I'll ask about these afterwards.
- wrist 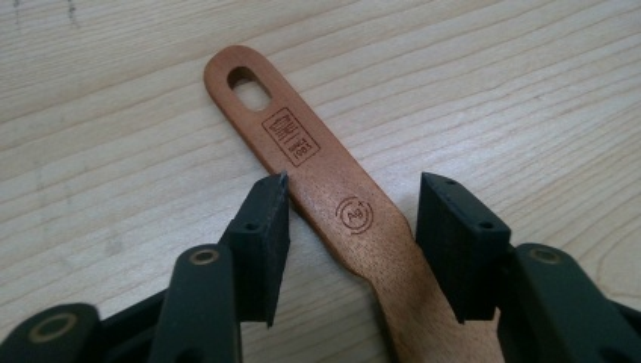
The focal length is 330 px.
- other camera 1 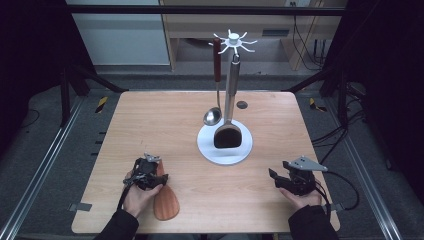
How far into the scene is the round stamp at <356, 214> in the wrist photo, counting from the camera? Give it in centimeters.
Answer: 10.4
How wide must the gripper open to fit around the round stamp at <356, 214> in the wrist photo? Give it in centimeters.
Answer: 1.1
